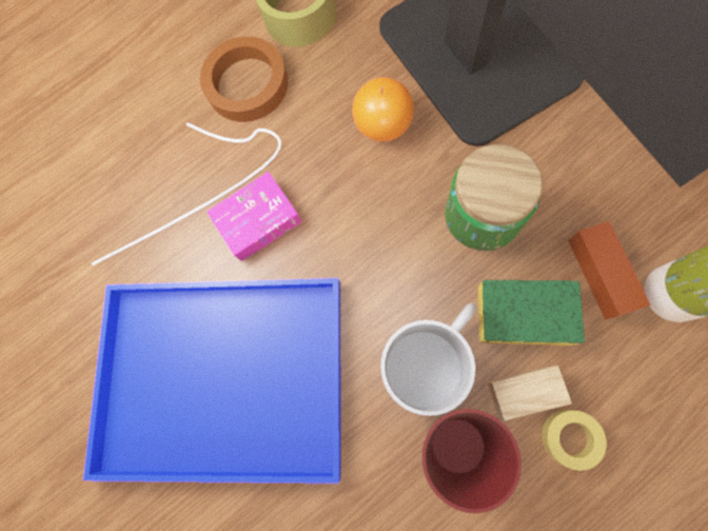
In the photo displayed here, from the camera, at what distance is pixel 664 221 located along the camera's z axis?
1.678 ft

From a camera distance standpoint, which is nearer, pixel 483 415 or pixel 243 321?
pixel 483 415

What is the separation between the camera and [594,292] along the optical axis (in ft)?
1.623

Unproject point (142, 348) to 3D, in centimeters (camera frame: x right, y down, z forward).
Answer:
(-23.7, 9.2, 52.7)

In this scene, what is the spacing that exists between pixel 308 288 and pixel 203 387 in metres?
0.155

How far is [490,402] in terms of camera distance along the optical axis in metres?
0.483

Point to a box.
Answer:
(254,217)

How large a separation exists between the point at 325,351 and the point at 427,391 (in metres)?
0.115

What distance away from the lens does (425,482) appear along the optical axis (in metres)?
0.471

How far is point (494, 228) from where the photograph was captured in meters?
0.448

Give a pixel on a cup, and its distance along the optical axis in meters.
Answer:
(471, 460), 0.468 meters

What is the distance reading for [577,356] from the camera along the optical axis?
19.15 inches

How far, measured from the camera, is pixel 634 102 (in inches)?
15.60

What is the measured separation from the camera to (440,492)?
388mm

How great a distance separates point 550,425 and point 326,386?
0.224m

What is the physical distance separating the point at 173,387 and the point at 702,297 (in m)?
0.520

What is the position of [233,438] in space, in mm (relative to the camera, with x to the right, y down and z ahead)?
(-127, 182, 495)

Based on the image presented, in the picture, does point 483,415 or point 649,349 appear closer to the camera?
point 483,415
